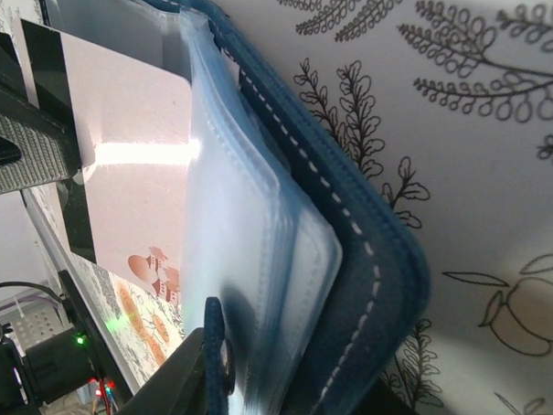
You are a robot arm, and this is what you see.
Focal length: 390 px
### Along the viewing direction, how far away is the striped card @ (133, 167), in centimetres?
Its depth is about 10.6 centimetres.

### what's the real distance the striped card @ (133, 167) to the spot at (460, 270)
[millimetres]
That's roughly 84 millimetres.

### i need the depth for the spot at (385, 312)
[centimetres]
Estimated at 6.1 centimetres.

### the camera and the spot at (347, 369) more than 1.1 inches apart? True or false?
true

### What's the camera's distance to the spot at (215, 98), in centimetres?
Depth: 7.3 centimetres.

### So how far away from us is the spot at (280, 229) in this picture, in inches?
Estimated at 2.5 inches.

